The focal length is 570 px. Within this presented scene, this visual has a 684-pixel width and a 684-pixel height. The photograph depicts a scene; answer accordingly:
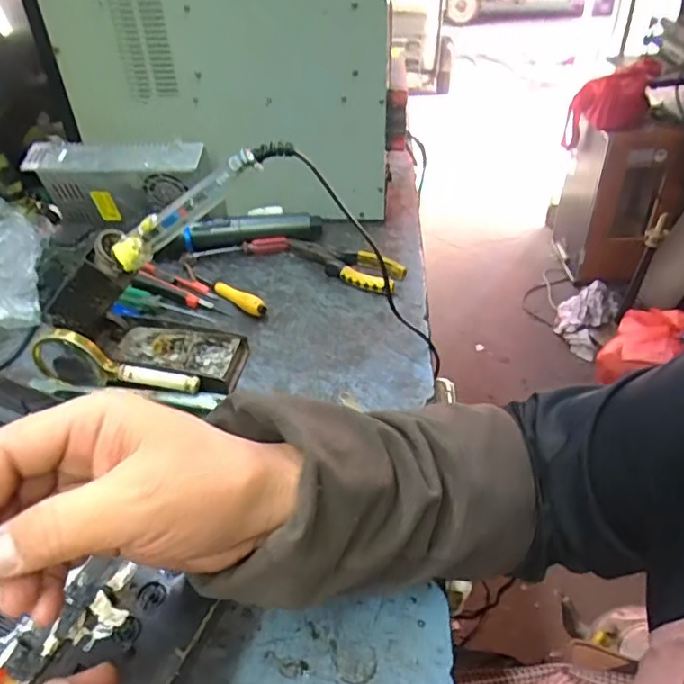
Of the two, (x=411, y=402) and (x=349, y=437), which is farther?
(x=411, y=402)

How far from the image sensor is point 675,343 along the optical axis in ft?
5.10

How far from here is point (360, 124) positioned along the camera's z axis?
717mm

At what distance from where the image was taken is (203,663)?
345 mm

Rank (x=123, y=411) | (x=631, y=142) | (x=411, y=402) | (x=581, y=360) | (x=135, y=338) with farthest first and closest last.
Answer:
1. (x=631, y=142)
2. (x=581, y=360)
3. (x=135, y=338)
4. (x=411, y=402)
5. (x=123, y=411)

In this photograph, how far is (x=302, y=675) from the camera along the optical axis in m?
0.34

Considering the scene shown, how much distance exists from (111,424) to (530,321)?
72.01 inches

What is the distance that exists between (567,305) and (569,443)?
5.661 ft

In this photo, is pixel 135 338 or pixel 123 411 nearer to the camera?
pixel 123 411

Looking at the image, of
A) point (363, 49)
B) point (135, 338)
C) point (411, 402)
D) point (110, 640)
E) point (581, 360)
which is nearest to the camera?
point (110, 640)

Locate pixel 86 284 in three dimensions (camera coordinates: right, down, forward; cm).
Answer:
(-21.5, -4.8, 48.4)

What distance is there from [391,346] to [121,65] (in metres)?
0.47

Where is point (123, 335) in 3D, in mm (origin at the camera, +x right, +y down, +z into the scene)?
(-215, -7, 567)

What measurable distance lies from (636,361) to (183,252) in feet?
4.39

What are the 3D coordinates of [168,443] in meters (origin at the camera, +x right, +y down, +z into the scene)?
(-0.076, 0.045, 0.253)

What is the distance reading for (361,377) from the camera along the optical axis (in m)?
0.53

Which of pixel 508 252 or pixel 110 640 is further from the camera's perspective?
pixel 508 252

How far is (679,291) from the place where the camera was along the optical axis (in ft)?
5.97

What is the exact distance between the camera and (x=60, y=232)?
68.4 centimetres

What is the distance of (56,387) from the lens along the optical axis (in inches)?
20.30

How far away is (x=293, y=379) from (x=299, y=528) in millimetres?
285

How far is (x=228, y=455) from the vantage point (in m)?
0.27

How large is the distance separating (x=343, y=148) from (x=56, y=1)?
36.1 cm
